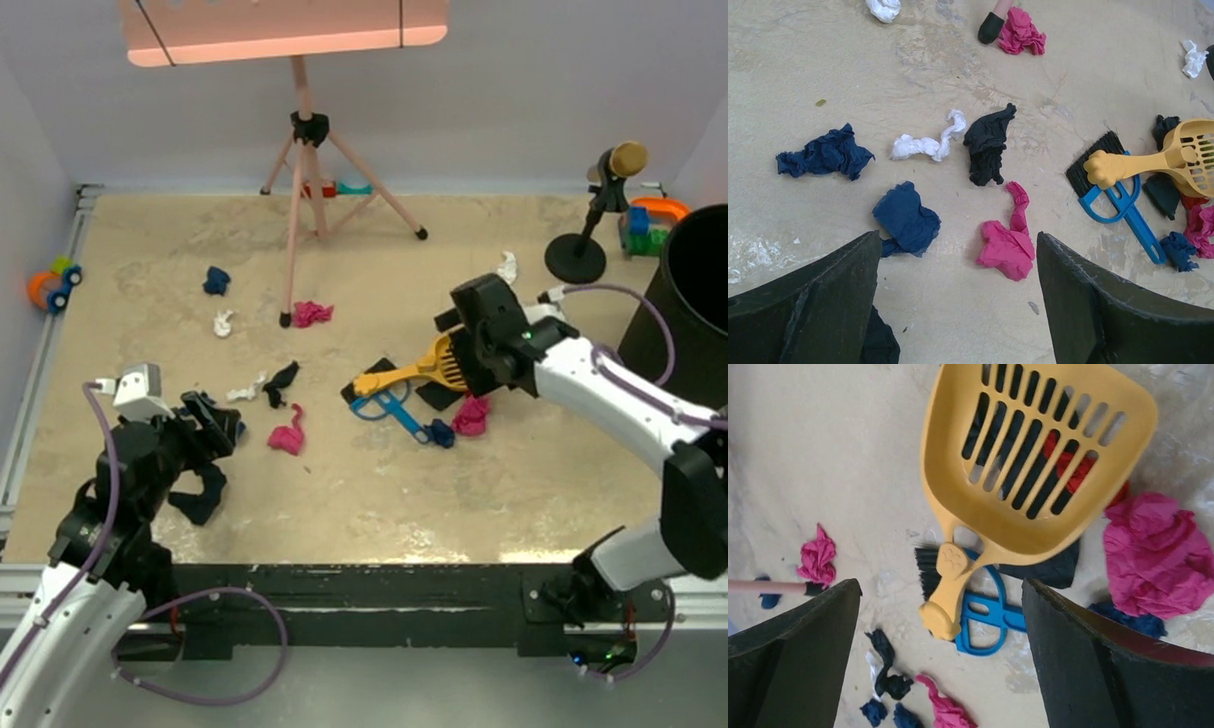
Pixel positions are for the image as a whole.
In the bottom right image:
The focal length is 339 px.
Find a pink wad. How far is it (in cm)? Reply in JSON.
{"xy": [1157, 554], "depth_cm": 15.9}
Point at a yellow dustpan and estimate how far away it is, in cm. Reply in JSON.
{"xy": [1029, 456], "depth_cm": 18.3}
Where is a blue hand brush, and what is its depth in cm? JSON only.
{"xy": [983, 616], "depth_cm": 28.3}
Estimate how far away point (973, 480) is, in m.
0.211
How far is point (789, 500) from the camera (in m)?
0.379
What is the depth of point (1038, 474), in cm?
19.0
